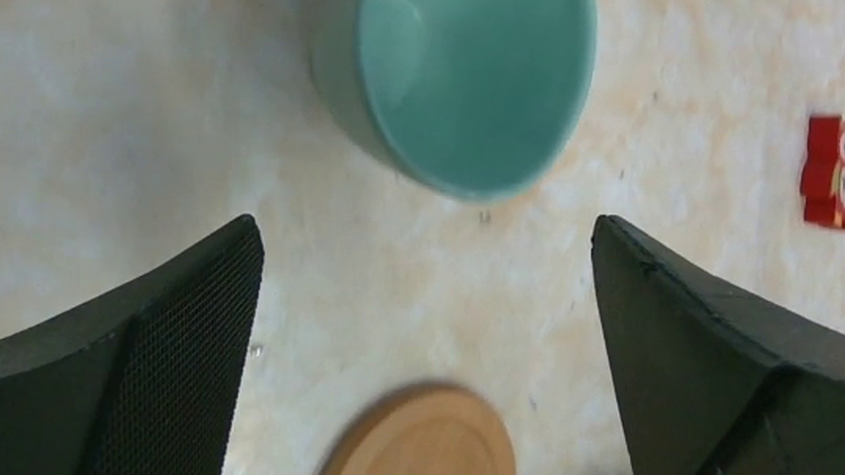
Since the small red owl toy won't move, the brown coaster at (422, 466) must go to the right in the image to meet it.
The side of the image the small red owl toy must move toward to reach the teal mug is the left.
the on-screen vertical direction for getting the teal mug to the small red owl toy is down
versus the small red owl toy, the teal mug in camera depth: closer
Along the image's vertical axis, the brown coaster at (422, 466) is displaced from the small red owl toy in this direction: down.
